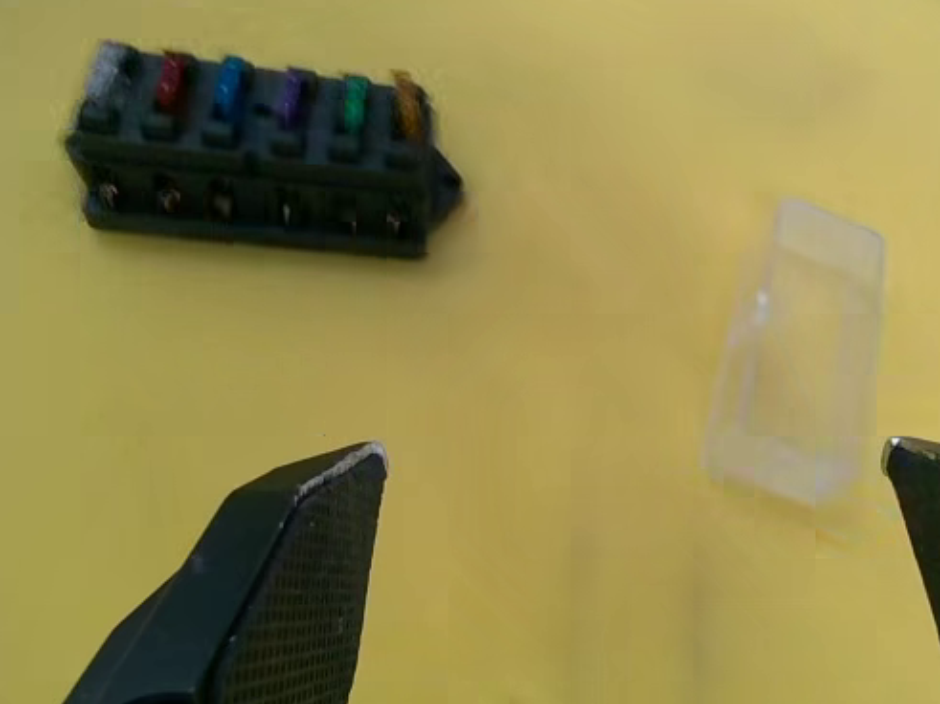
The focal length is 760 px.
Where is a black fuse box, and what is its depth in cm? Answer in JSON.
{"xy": [184, 146], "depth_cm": 19.0}
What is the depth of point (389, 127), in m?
0.20
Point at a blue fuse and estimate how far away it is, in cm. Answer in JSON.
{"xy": [232, 79], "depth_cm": 19.6}
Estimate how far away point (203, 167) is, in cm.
19.4
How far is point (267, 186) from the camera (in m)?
0.20
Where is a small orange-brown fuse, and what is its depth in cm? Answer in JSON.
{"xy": [406, 90], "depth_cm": 20.3}
